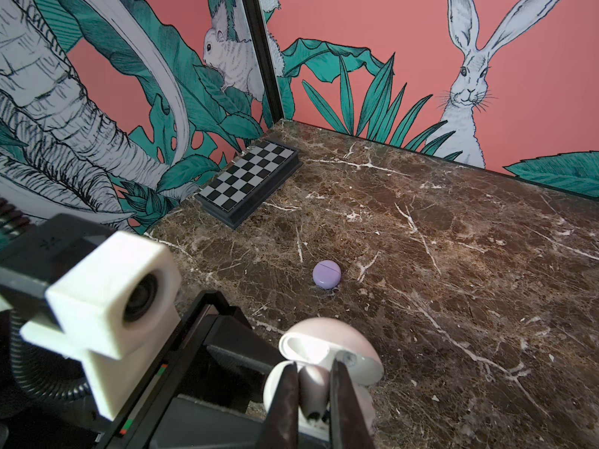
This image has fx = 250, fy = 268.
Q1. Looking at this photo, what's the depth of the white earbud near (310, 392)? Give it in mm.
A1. Somewhere near 73 millimeters.

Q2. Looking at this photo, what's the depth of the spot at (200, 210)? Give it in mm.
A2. That's 622 millimeters.

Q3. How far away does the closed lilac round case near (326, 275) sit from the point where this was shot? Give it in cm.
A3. Depth: 42.5 centimeters.

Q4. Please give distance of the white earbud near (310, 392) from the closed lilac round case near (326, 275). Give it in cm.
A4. 35.6 centimeters

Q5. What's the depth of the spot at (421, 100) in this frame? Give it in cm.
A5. I'd say 57.1 centimeters.

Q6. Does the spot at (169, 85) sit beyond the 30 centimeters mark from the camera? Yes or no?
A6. Yes

